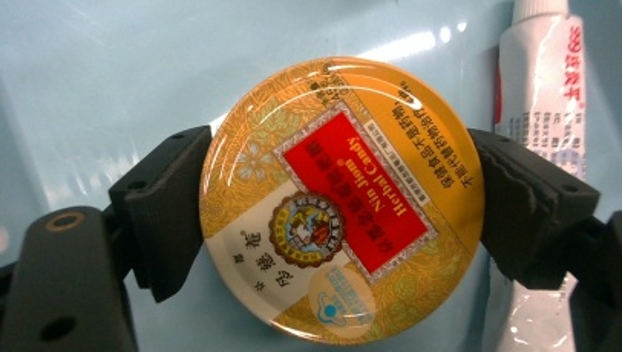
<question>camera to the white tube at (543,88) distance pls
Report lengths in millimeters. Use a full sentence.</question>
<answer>The range from the camera to the white tube at (543,88) is 97 mm.</answer>
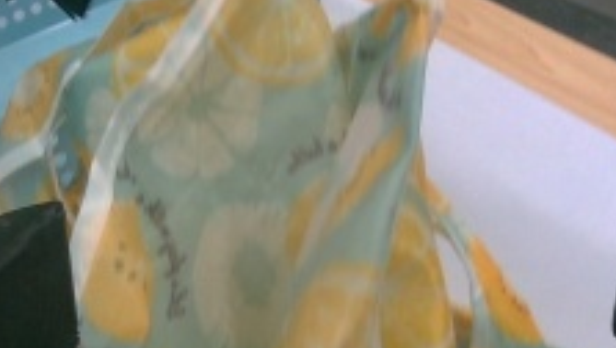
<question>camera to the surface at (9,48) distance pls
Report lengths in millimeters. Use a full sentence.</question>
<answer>The range from the camera to the surface at (9,48) is 476 mm.</answer>
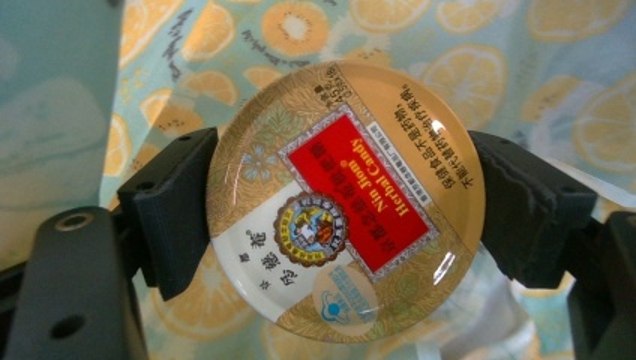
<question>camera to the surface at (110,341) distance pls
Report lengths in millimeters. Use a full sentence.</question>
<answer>The range from the camera to the surface at (110,341) is 41 mm.</answer>
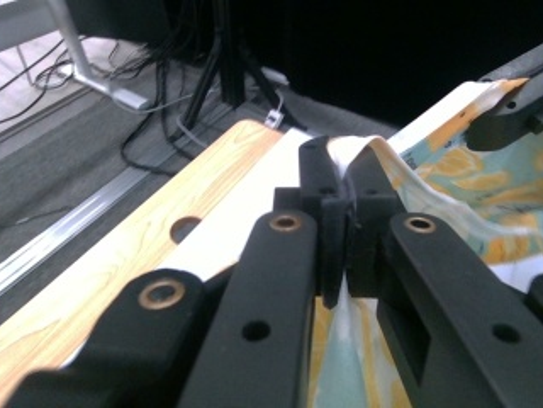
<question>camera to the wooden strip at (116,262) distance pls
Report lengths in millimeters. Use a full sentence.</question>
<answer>The range from the camera to the wooden strip at (116,262) is 481 mm.</answer>
